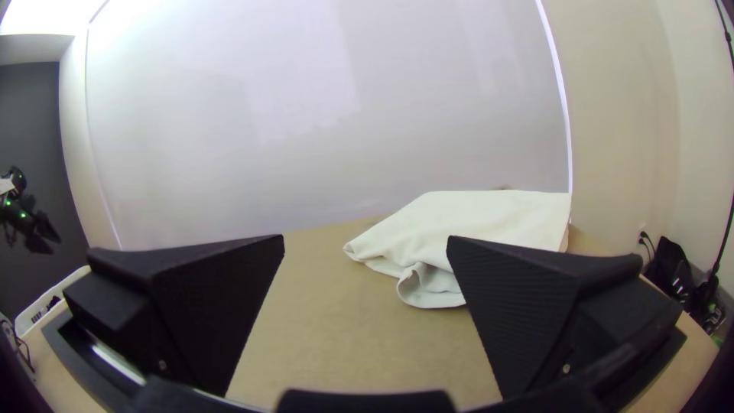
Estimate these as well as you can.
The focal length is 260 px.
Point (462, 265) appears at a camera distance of 91 millimeters.
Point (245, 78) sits 625 millimeters from the camera.
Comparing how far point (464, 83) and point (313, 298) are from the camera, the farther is point (464, 83).
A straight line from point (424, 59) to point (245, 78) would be 473 millimeters long.
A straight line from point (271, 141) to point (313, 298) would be 462 millimeters long.
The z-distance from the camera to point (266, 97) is 634 millimeters.
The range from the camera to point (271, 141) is 660 millimeters.
